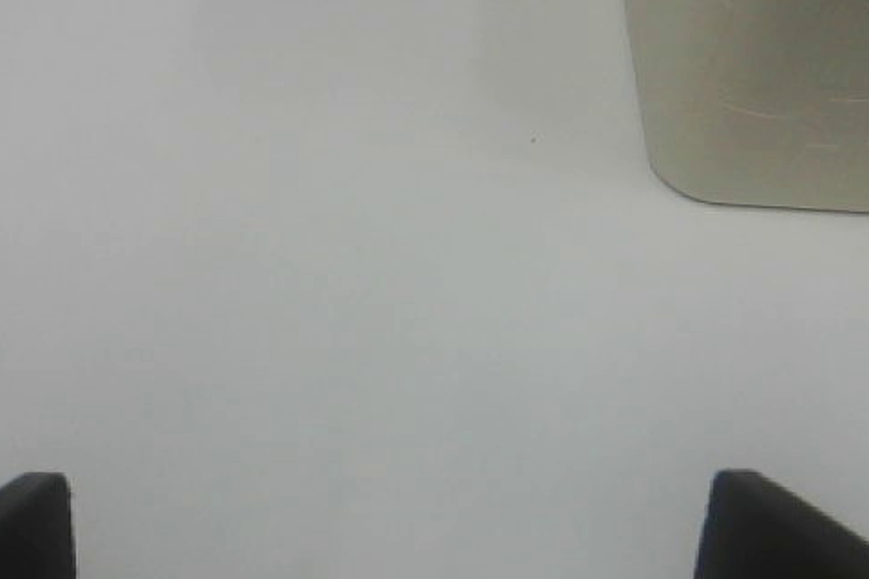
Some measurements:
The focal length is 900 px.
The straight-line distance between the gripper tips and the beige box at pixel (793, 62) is 30.3 centimetres.
